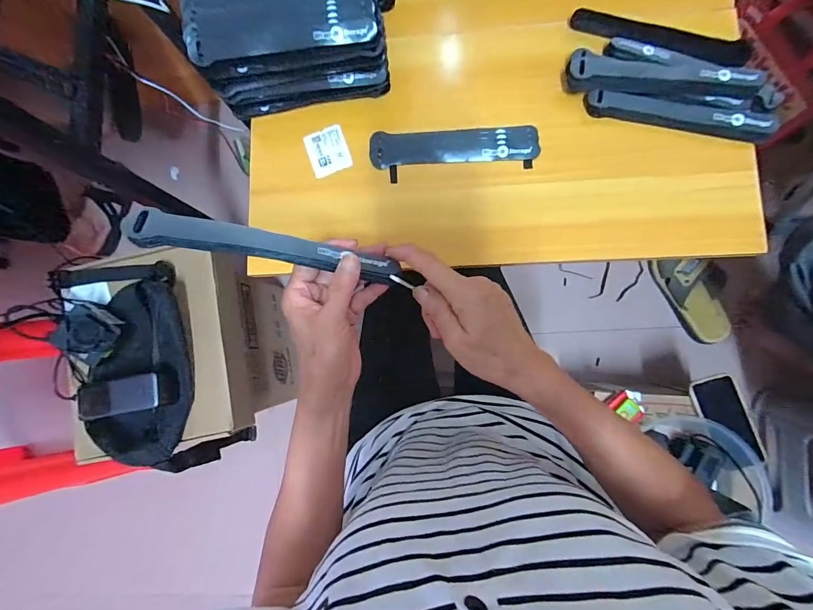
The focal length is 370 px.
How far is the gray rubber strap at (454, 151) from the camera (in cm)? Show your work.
Opposite edges: (369, 158), (540, 151)
Actual span ≈ 20.8 cm
Span in pixels = √((540 − 369)² + (158 − 151)²) = 171 px
Distance = focal length × actual span / span in pixels = 370 × 20.8 / 171 = 45.0 cm
